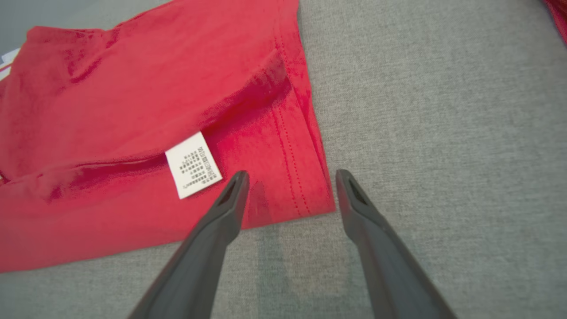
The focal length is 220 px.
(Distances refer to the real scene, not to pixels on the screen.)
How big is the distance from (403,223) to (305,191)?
52mm

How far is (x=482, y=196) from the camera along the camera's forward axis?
10.5cm

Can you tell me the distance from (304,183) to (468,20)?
147 mm

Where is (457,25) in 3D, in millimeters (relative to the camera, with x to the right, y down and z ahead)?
(112, -84, 133)

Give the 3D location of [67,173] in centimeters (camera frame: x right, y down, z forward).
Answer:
(-16.3, 1.2, 16.0)

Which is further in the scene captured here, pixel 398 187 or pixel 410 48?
pixel 410 48

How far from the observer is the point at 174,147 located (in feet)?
0.441

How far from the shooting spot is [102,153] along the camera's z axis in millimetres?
166

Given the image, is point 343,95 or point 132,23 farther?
point 132,23

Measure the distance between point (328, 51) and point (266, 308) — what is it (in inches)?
6.42

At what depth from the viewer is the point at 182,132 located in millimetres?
138

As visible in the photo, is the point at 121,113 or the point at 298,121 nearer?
the point at 298,121

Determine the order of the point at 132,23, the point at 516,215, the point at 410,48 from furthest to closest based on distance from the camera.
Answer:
the point at 132,23 → the point at 410,48 → the point at 516,215

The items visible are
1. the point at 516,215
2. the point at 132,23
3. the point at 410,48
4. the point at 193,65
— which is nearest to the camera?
the point at 516,215

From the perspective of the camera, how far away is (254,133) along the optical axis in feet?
0.455

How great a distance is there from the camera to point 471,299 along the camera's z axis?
0.096 meters

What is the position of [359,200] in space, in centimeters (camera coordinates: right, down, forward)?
(3.2, 1.8, 9.0)

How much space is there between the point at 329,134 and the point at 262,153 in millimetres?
42

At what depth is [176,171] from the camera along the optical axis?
128 millimetres

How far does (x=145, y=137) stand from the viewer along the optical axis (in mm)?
148

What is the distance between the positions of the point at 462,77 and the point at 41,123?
34.9cm

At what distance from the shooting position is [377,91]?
0.435ft

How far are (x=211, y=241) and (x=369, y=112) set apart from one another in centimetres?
11.0
